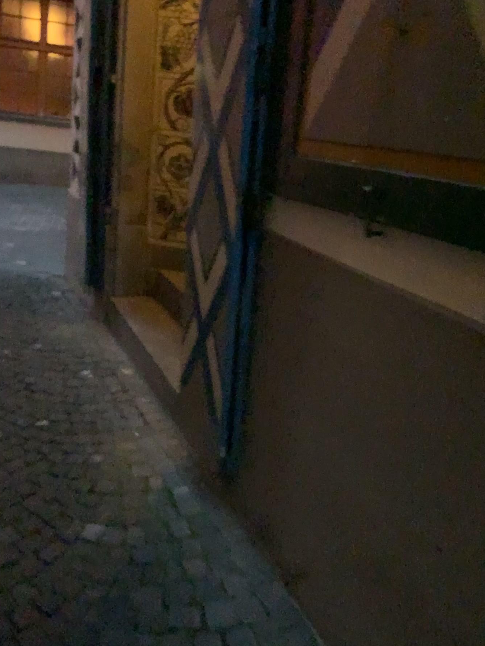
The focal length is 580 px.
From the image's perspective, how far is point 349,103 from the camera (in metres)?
1.27

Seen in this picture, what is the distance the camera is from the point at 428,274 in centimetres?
113

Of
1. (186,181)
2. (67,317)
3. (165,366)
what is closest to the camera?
(165,366)

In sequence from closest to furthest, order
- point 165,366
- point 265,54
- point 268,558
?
point 265,54 < point 268,558 < point 165,366

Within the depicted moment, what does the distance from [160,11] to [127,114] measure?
0.58 meters

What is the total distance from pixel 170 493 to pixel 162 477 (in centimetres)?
11

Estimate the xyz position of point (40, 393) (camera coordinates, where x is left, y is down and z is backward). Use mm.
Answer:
(951, 331, -2753)

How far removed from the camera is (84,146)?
336 cm

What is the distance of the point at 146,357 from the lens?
2.96 metres

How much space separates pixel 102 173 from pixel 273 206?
2101 millimetres

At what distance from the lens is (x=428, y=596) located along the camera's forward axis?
1.17 meters

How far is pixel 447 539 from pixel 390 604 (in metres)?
0.27

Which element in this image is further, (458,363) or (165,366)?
(165,366)

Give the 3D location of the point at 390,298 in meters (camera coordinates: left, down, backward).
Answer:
(-0.31, -0.05, -1.22)

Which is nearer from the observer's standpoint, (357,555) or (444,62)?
(444,62)

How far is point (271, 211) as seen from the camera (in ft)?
5.42

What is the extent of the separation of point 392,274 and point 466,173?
282 millimetres

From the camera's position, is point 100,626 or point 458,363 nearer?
point 458,363

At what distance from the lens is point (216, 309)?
1.81 meters

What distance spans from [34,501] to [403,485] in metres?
1.35

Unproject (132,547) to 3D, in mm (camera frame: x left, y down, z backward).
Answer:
(340, 696, -1821)

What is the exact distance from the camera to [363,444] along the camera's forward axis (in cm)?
134

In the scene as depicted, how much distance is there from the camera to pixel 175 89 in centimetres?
330
